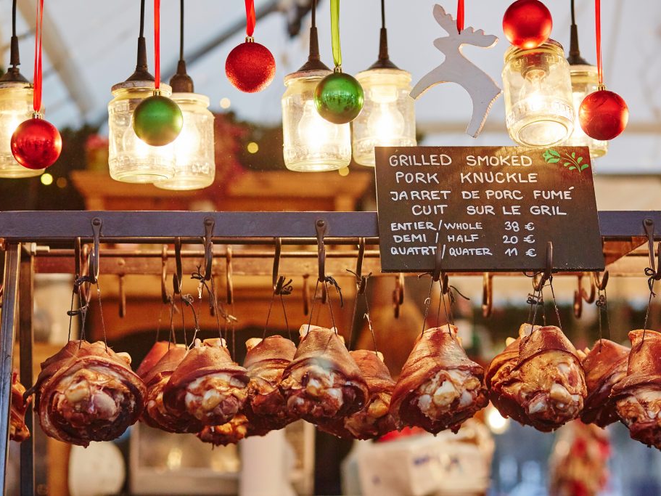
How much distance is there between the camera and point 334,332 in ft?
7.86

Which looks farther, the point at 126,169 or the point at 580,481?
the point at 580,481

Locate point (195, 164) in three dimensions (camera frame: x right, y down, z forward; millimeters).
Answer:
(-395, -244, 2708)

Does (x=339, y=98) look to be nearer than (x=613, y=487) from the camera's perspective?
Yes

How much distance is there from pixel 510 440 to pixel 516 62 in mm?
4681

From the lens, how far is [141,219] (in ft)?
7.44

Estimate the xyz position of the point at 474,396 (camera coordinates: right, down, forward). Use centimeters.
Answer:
(36, 37, 232)

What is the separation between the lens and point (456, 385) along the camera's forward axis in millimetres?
2299

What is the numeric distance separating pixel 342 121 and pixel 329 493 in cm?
240

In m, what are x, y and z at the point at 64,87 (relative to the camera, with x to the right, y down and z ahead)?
(-1.19, -0.72, 4.13)

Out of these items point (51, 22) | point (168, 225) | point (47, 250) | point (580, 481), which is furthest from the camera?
point (580, 481)

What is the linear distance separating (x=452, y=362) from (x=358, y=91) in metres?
0.72

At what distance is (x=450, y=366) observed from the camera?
7.60 ft

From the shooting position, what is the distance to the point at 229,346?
416 cm

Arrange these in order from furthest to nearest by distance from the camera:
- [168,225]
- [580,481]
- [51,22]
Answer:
[580,481], [51,22], [168,225]

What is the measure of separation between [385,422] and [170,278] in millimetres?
1263

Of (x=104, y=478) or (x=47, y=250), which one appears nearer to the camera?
(x=47, y=250)

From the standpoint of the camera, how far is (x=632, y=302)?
4640 millimetres

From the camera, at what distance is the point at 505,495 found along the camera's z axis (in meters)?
6.51

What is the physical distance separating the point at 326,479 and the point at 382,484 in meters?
0.27

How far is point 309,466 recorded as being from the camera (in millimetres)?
4206

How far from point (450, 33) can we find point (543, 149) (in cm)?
41

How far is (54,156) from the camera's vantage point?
2.46 m
